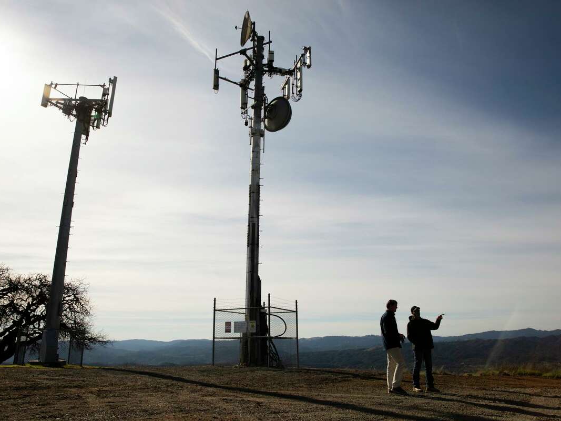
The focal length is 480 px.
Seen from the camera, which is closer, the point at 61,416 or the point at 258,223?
the point at 61,416

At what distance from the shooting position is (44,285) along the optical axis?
3824 cm

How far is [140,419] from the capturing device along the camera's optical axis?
6.74m

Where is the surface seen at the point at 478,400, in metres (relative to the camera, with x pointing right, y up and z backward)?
(3.81, -3.66, -9.20)

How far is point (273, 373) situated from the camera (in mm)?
14458

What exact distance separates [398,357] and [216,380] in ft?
17.1

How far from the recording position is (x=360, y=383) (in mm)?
12756

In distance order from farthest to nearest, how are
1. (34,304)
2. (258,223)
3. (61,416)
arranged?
(34,304) > (258,223) > (61,416)

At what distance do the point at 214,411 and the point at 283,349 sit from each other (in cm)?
1203

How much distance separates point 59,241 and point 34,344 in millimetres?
22042

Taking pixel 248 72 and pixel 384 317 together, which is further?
pixel 248 72

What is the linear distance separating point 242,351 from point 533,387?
1048 cm

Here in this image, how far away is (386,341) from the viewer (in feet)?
33.6

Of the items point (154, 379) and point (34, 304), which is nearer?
point (154, 379)

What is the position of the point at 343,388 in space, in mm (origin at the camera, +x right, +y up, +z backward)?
(1521, -4282, -11529)

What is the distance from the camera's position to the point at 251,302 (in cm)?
1988

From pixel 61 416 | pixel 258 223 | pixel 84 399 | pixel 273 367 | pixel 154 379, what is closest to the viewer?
pixel 61 416

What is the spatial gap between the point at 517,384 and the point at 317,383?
231 inches

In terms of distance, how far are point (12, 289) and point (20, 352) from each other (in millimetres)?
10122

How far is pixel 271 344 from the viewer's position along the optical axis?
1927 centimetres

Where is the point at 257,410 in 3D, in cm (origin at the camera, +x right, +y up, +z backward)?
(-36, -318, -763)

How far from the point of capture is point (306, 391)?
1078cm

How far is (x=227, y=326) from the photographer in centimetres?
1850
